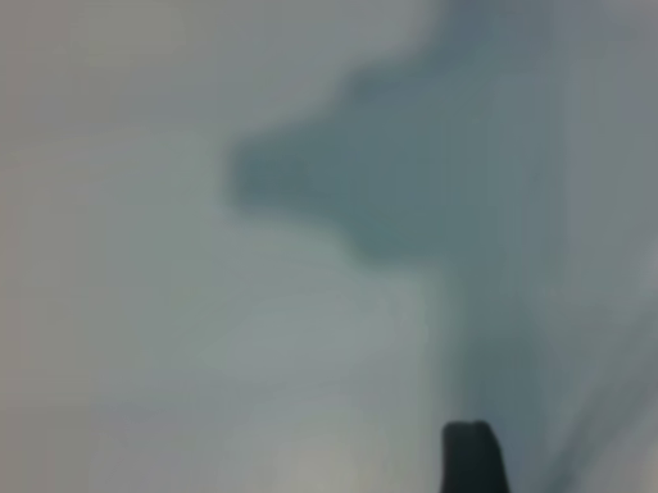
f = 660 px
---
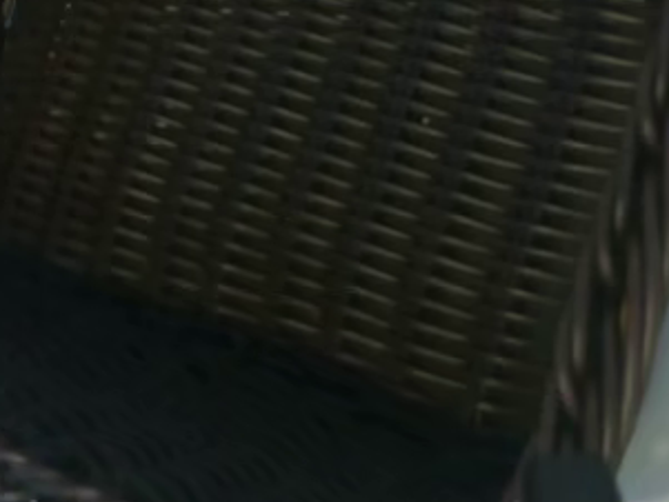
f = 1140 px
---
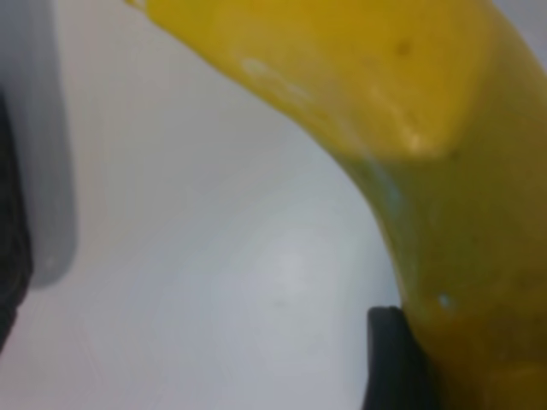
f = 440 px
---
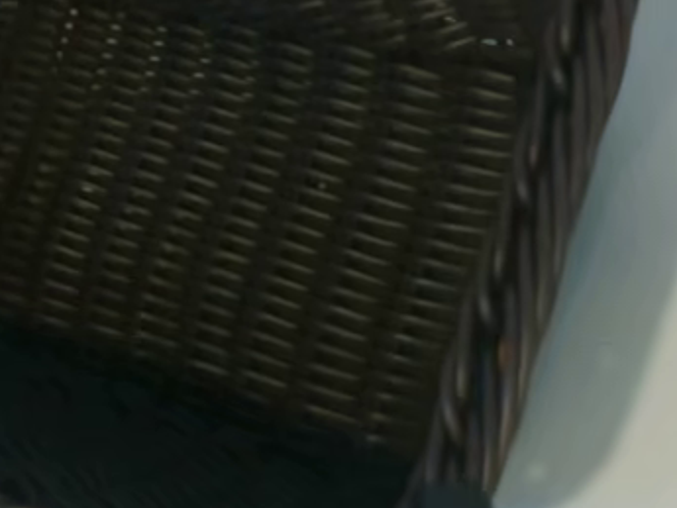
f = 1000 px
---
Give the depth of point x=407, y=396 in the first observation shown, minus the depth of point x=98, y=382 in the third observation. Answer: -1.6 inches
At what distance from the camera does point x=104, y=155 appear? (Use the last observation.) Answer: about 8.9 inches
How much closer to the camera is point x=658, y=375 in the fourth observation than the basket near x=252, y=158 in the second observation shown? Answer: 1.6 inches
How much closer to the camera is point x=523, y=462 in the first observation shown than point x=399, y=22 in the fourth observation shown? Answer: 2.1 inches
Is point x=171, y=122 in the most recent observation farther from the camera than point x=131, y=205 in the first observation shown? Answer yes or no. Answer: yes
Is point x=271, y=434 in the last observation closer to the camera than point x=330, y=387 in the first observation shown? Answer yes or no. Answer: no
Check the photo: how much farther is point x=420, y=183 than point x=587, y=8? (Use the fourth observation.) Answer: about 2.4 inches
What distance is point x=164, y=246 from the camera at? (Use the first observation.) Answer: about 5.7 inches
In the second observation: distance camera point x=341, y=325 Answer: about 7.9 inches
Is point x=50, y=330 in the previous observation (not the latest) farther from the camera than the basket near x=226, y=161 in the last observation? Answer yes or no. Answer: no
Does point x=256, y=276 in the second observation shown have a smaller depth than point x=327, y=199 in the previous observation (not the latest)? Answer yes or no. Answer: no
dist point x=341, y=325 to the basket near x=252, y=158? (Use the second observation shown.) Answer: about 1.5 inches
